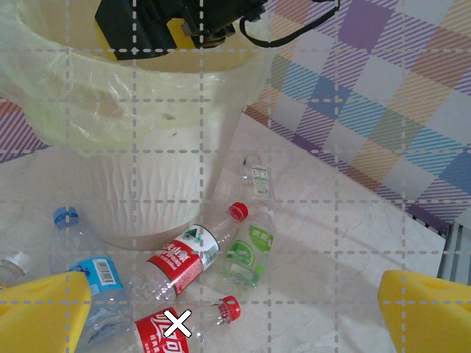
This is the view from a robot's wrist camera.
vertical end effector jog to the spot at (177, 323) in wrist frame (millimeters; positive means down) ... 217
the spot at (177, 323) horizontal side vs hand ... left
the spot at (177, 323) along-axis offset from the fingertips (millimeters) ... 149
